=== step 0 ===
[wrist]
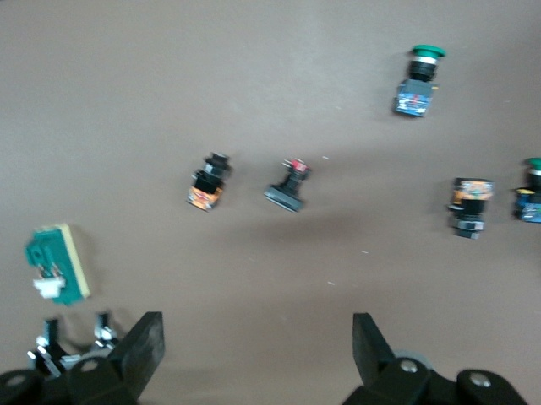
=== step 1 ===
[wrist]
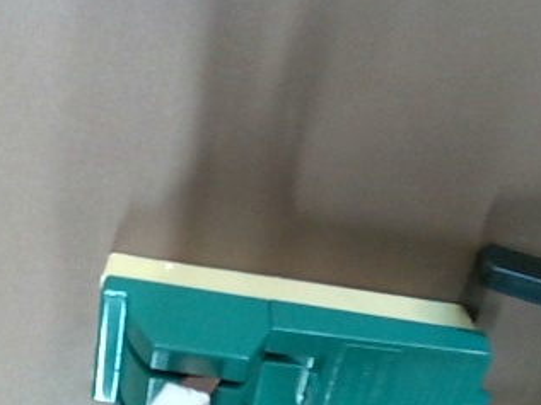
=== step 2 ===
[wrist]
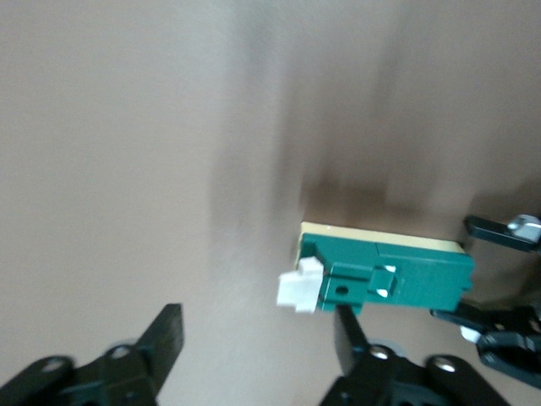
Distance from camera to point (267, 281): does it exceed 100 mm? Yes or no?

yes

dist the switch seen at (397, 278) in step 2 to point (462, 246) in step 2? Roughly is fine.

Around 64 mm, point to point.

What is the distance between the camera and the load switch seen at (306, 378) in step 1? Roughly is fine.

198 mm or so.

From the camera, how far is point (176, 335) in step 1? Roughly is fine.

Roughly 180 mm from the viewpoint.

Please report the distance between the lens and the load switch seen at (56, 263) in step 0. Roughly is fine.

Looks like 476 mm.

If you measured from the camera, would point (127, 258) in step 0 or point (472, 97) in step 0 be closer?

The nearer one is point (472, 97) in step 0.

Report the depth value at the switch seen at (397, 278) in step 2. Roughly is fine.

About 222 mm.

